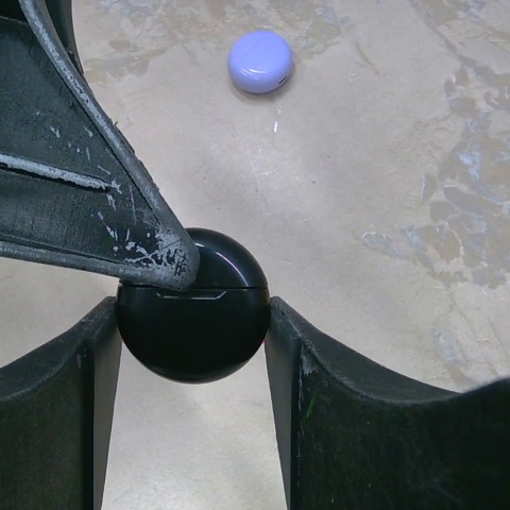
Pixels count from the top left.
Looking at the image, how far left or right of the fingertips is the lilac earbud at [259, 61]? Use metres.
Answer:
right: 0.048 m
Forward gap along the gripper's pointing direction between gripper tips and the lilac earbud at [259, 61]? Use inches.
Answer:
9.0 in
